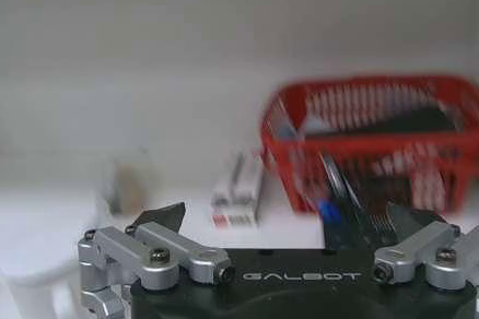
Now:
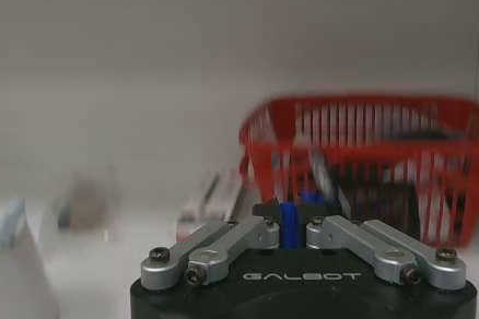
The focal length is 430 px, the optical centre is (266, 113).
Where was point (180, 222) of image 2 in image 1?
[216, 204]
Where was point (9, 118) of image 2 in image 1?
[47, 114]
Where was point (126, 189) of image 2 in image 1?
[161, 173]
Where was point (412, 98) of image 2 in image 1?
[411, 78]
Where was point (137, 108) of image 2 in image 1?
[161, 99]
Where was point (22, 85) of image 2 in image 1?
[55, 85]
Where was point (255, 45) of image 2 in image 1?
[264, 37]
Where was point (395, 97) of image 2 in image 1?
[395, 77]
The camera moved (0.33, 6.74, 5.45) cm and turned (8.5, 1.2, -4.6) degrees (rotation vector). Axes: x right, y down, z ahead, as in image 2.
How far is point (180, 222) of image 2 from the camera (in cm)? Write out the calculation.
Same point in image 1: (216, 204)
Lens distortion: small
Without the rotation = (216, 204) rotated by (-8.5, -1.2, 4.6) degrees = (194, 269)
Disparity in y = 269 - 222 = 47 px
Pixels from centre = 269 - 113 = 156 px
Depth = (focal length × move down - pixels from centre × move ahead) / disparity = (430 × 6.74 - 156 × 5.45) / 47 = (2898.2 - 850.2) / 47 = 2048 / 47 = 43.6 cm
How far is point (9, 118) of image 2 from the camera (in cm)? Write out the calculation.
Same point in image 1: (47, 114)
Lens distortion: small
Without the rotation = (47, 114) rotated by (-8.5, -1.2, 4.6) degrees = (32, 160)
Disparity in y = 160 - 118 = 42 px
Pixels from centre = 160 - 113 = 47 px
Depth = (focal length × move down - pixels from centre × move ahead) / disparity = (430 × 6.74 - 47 × 5.45) / 42 = (2898.2 - 256.15) / 42 = 2642.05 / 42 = 62.9 cm
